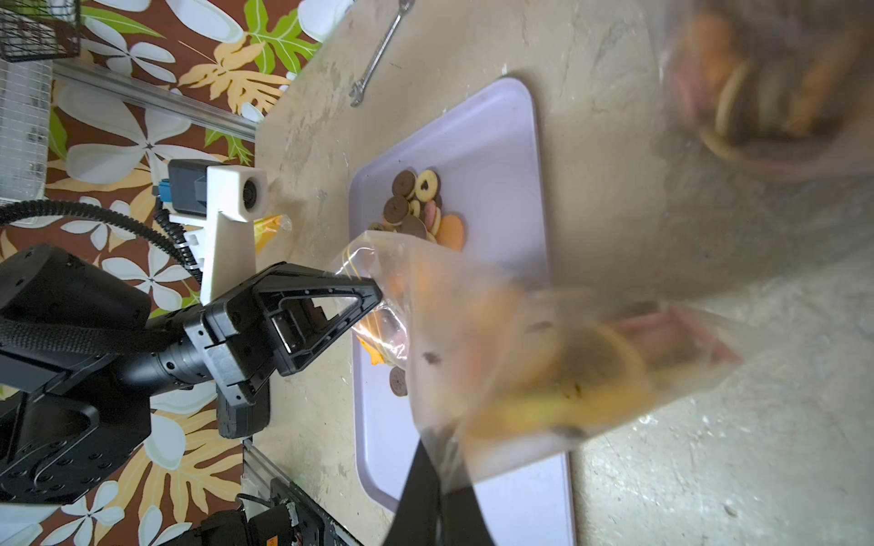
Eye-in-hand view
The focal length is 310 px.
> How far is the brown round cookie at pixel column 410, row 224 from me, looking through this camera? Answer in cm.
It's roughly 30.1cm from the lens.
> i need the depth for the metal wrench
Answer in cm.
I'd say 43.2cm.
